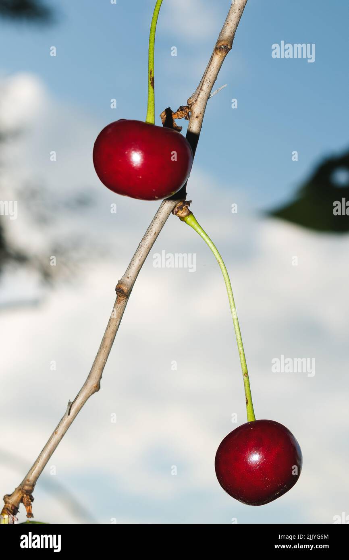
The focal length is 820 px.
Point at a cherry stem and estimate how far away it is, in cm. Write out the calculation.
Position in the image: (233, 311)
Edge pixels: (192, 212), (254, 419)
Apparent size = sqrt((254 - 192)^2 + (419 - 212)^2) = 216 px
True size ≈ 4.4 cm
Distance from the camera = focal length * true size / apparent size = 820 * 4.4 / 216 = 16.7 cm
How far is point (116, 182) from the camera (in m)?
0.158
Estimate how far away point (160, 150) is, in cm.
15.5
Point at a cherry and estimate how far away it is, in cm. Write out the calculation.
Position in the image: (142, 159)
Edge pixels: (94, 150), (189, 169)
Apparent size = sqrt((189 - 94)^2 + (169 - 150)^2) = 97 px
True size ≈ 1.8 cm
Distance from the camera = focal length * true size / apparent size = 820 * 1.8 / 97 = 15.2 cm
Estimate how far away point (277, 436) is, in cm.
17.7
